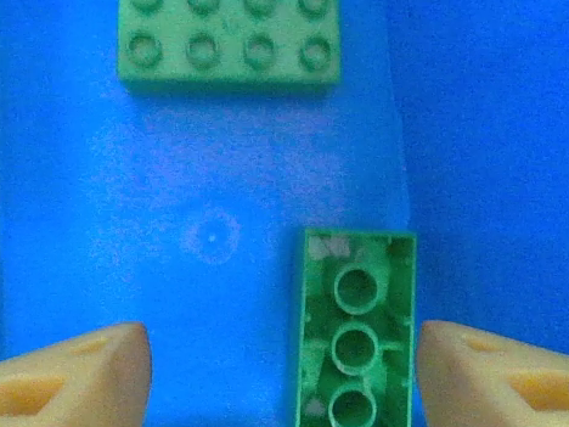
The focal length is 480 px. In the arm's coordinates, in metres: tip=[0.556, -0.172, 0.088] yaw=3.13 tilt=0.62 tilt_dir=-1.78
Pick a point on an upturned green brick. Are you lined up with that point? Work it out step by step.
Upturned green brick: at (355, 361)
Spot straight below the gripper: (256, 308)
Gap right in the image: about 0.025 m
Gap up in the image: about -0.012 m
Image right, in the arm's axes = (cos(yaw), sin(yaw)) = (cos(3.13), sin(3.13)) = (-1.000, 0.012)
Image up, in the arm's axes = (-sin(yaw), cos(yaw)) = (-0.012, -1.000)
Move = gap right * image right + gap up * image up = 0.025 * (-1.000, 0.012) + (-0.012) * (-0.012, -1.000) = (-0.025, 0.012) m
New position = tip + move = (0.556, -0.172) + (-0.025, 0.012) = (0.531, -0.160) m
Length of the move = sqrt((-0.025)^2 + 0.012^2) = 0.028 m
Lined up (within 0.02 m)? 0.028 >= 0.02, so no
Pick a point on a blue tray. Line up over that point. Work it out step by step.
Blue tray: at (505, 57)
Spot straight below the gripper: (256, 308)
Gap right in the image: about 0.047 m
Gap up in the image: about 0.059 m
Image right, in the arm's axes = (cos(yaw), sin(yaw)) = (cos(3.13), sin(3.13)) = (-1.000, 0.012)
Image up, in the arm's axes = (-sin(yaw), cos(yaw)) = (-0.012, -1.000)
Move = gap right * image right + gap up * image up = 0.047 * (-1.000, 0.012) + 0.059 * (-0.012, -1.000) = (-0.048, -0.058) m
New position = tip + move = (0.556, -0.172) + (-0.048, -0.058) = (0.508, -0.230) m
Length of the move = sqrt((-0.048)^2 + (-0.058)^2) = 0.075 m
Lined up before moving (within 0.02 m)? 0.075 >= 0.02, so no
